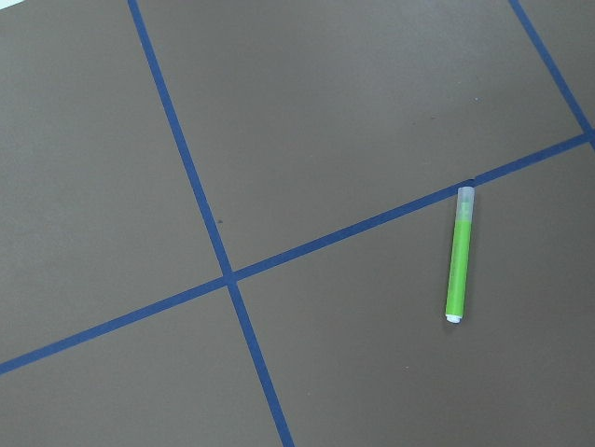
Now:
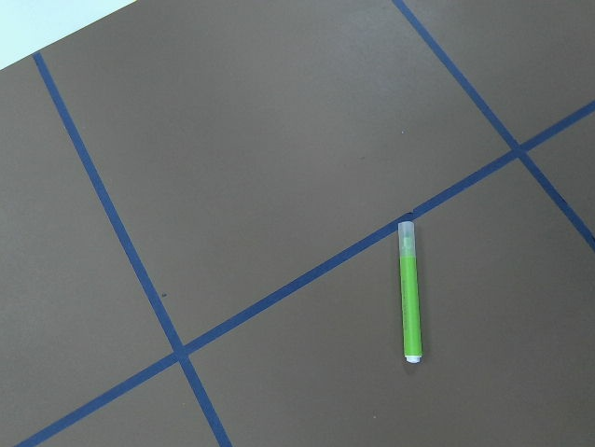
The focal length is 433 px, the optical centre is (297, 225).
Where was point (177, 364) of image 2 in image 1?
[225, 288]
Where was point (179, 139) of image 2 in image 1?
[252, 73]
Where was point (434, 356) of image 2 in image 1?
[473, 320]
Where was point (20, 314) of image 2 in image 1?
[81, 219]
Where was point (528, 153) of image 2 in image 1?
out of view
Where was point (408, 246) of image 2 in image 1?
[465, 211]
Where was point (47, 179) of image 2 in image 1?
[118, 94]
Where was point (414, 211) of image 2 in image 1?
[476, 178]
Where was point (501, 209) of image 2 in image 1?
[563, 189]
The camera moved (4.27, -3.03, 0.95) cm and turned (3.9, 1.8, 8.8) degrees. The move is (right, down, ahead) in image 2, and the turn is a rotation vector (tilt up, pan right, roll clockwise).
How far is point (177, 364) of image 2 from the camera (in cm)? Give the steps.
In image 1: (225, 288)
Lens distortion: small
With the camera's turn undone = (225, 288) rotated by (-3.9, -1.8, -8.8) degrees = (223, 330)
Parallax in x = 223 - 177 = 46 px
Pixels from centre = 223 - 297 = -74 px
Depth = (focal length * move right - pixels from centre * move ahead) / parallax = (433 * 4.27 - (-74) * 0.95) / 46 = (1848.91 - (-70.3)) / 46 = 1919.21 / 46 = 41.7 cm
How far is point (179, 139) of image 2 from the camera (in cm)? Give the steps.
In image 1: (252, 73)
Lens distortion: small
With the camera's turn undone = (252, 73) rotated by (-3.9, -1.8, -8.8) degrees = (219, 114)
Parallax in x = 219 - 179 = 40 px
Pixels from centre = 219 - 297 = -78 px
Depth = (focal length * move right - pixels from centre * move ahead) / parallax = (433 * 4.27 - (-78) * 0.95) / 40 = (1848.91 - (-74.1)) / 40 = 1923.01 / 40 = 48.1 cm
